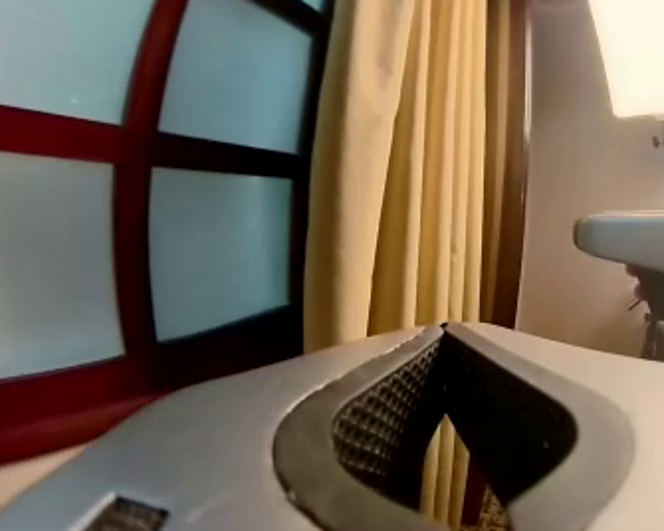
Q: What's the camera depth reading for the spot at pixel <256, 189> in cm? Return JSON.
A: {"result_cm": 46.3}
Q: is the spot at pixel <629, 316> more distant from the lens than the spot at pixel <409, 300>
Return JSON.
A: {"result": true}
Q: Compute the depth of the spot at pixel <234, 268> in camera coordinates. Answer in cm. Return JSON.
A: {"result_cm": 47.2}
Q: Depth comparison between the spot at pixel <607, 201> and the spot at pixel <280, 216>: which is farther? Return JSON.
A: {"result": "spot at pixel <607, 201>"}
Q: The spot at pixel <197, 82> — depth in cm? Return JSON.
A: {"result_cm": 34.9}
Q: I'm wondering how far the spot at pixel <280, 216> is from the spot at pixel <409, 300>. Answer in cm. Return JSON.
A: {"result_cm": 24.7}
Q: distance the spot at pixel <607, 201> and the spot at pixel <256, 189>
Answer in cm. Return JSON.
A: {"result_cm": 125.0}
Q: From the spot at pixel <234, 268>, how far is the spot at pixel <197, 82> in cm? Return JSON.
A: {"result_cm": 26.1}
